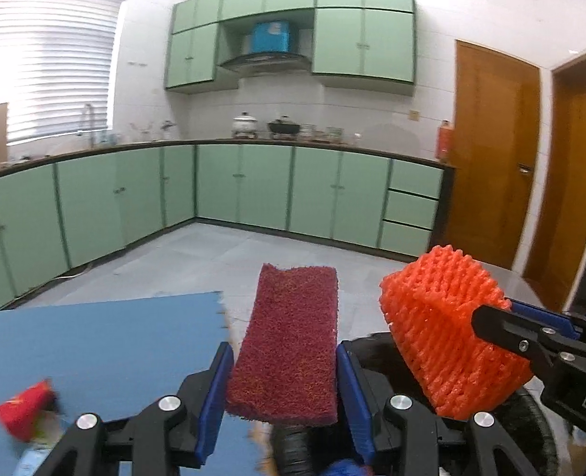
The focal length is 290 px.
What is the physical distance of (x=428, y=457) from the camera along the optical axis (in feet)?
0.147

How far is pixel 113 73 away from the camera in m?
1.792

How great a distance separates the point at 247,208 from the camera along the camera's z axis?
92.60 inches

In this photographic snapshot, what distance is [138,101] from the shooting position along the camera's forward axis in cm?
214.7

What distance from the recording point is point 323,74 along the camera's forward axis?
1.929 meters

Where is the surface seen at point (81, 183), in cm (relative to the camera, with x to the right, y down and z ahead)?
(-126.3, -37.8, 137.8)

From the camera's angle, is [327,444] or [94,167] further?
[94,167]

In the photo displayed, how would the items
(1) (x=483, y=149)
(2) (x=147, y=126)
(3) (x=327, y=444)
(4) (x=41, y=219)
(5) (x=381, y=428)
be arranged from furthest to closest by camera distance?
1. (2) (x=147, y=126)
2. (1) (x=483, y=149)
3. (4) (x=41, y=219)
4. (3) (x=327, y=444)
5. (5) (x=381, y=428)

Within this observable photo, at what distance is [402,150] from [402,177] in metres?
0.557

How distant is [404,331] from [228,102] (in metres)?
2.966

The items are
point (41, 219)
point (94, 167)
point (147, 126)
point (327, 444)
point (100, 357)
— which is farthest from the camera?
point (147, 126)

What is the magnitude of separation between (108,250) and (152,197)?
54.2 cm

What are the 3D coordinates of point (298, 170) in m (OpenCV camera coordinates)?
(0.040, -0.509, 2.109)

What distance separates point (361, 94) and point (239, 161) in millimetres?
1204

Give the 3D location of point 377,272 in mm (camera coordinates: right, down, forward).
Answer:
(554, 217, 1809)

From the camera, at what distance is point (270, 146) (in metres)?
2.130

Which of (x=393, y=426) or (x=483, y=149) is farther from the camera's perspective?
(x=483, y=149)

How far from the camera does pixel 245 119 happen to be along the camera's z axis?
2353 mm

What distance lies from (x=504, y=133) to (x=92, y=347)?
283.9 centimetres

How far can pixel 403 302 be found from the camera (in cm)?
17.2

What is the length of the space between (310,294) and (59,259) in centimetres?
182.5

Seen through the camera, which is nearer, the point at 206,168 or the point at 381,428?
the point at 381,428

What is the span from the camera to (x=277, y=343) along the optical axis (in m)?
0.116
